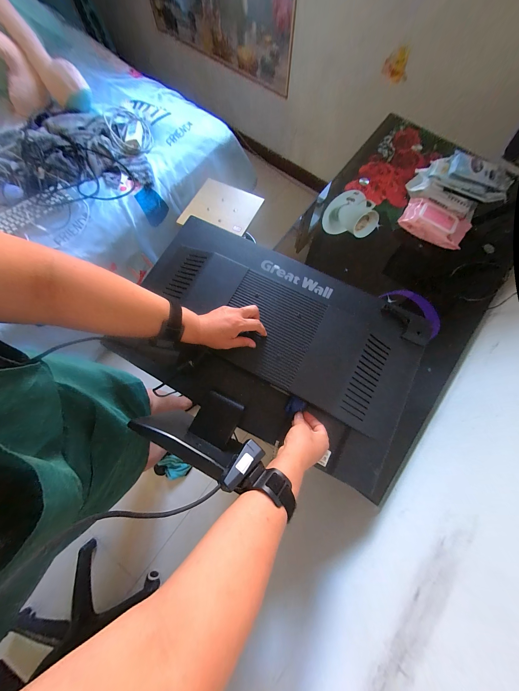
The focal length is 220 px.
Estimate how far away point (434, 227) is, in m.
0.553
